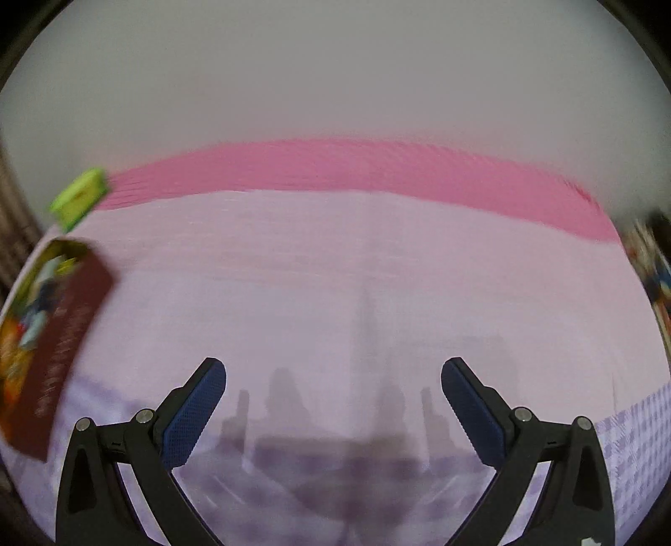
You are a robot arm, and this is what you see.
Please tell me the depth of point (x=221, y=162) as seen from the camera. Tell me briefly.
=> Roughly 344 millimeters from the viewpoint.
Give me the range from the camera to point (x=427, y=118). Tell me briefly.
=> The camera is 326 millimeters from point (x=427, y=118).
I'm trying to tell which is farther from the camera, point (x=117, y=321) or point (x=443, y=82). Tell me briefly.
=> Point (x=443, y=82) is further away.
